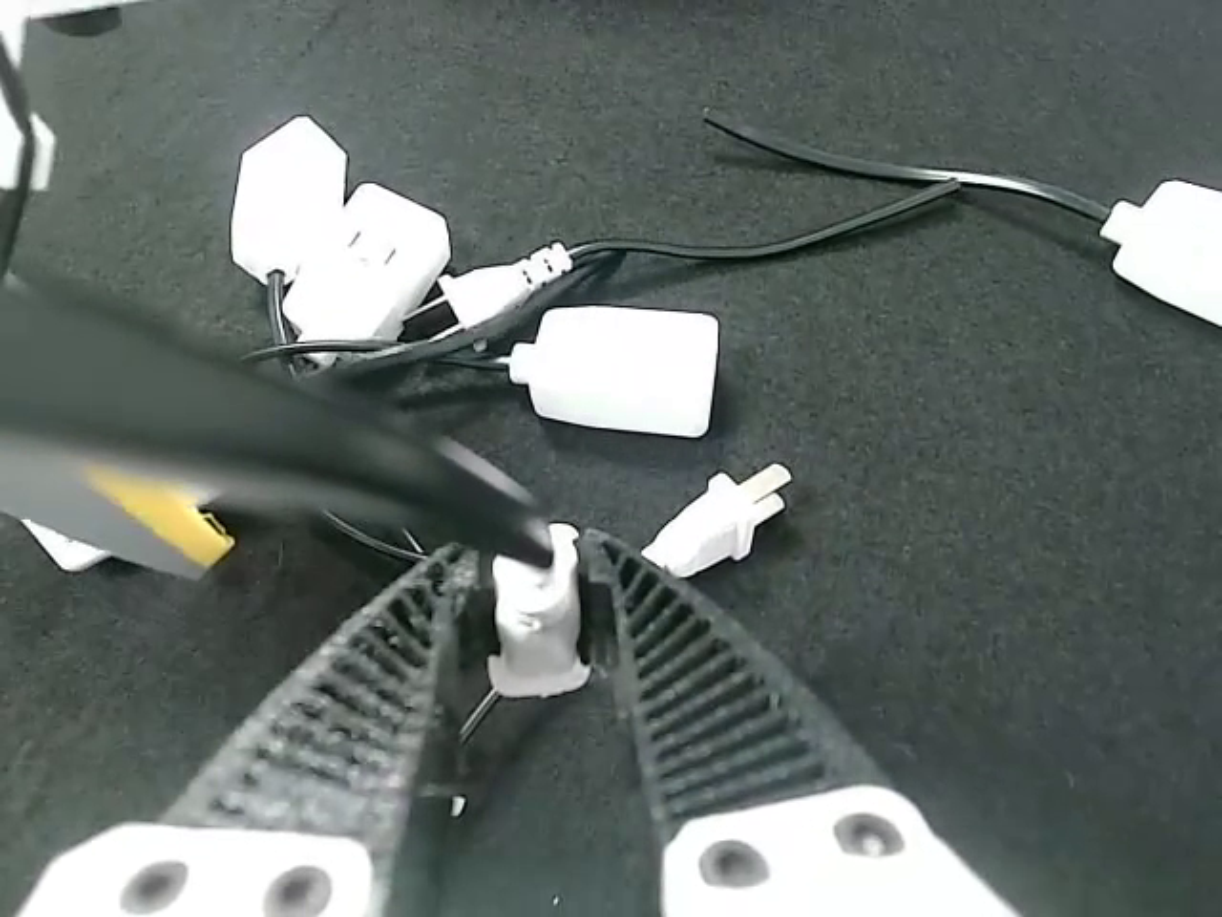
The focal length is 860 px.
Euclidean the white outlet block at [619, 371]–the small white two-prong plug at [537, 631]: 11.3 centimetres
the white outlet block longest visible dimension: 5.6 centimetres
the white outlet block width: 3.2 centimetres
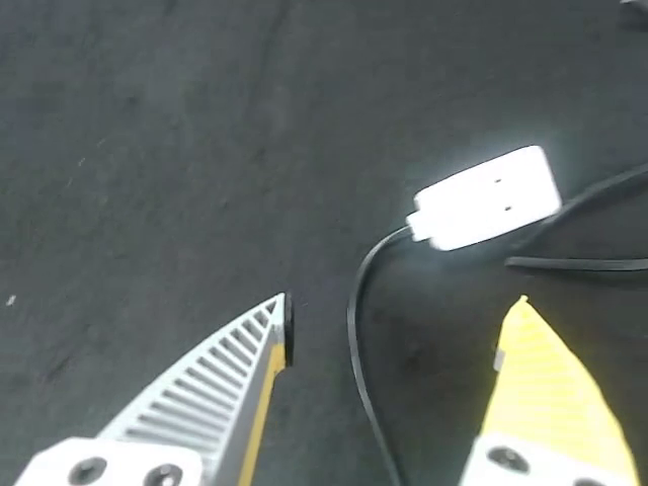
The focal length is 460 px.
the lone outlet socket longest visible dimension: 5.9 centimetres
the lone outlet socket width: 2.9 centimetres
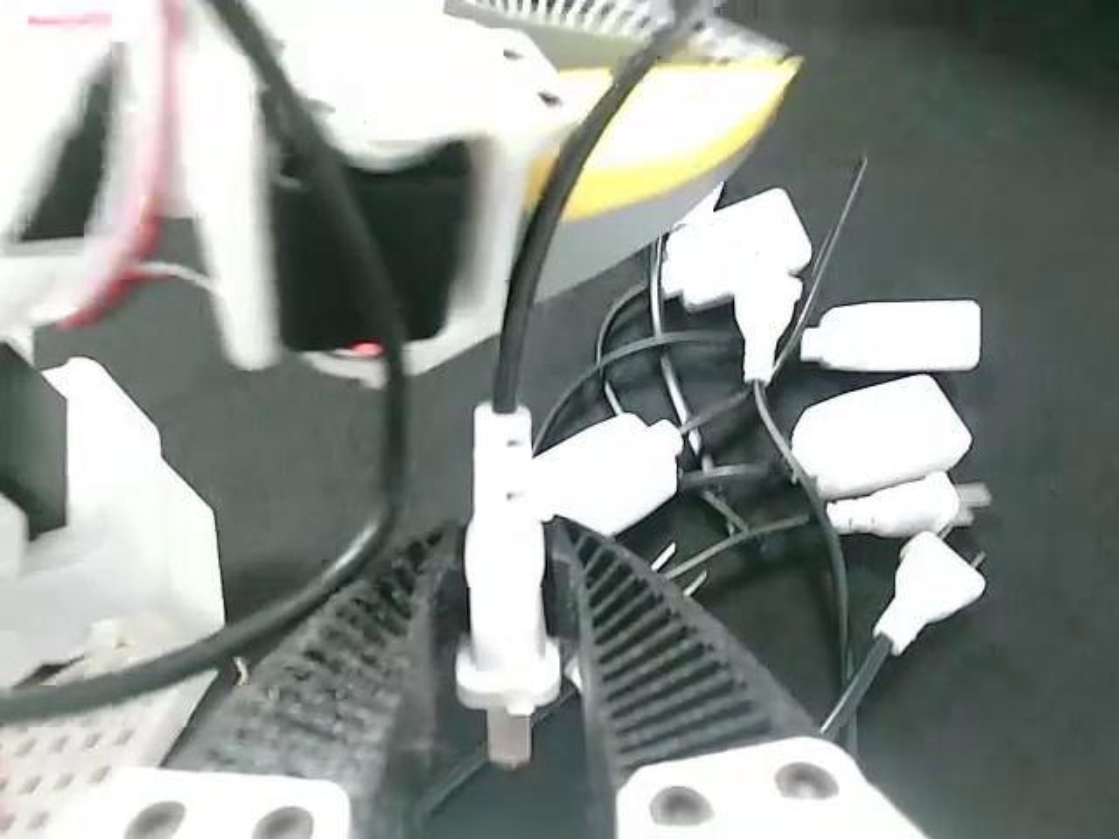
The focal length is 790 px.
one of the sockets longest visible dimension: 5.4 centimetres
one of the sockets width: 3.4 centimetres
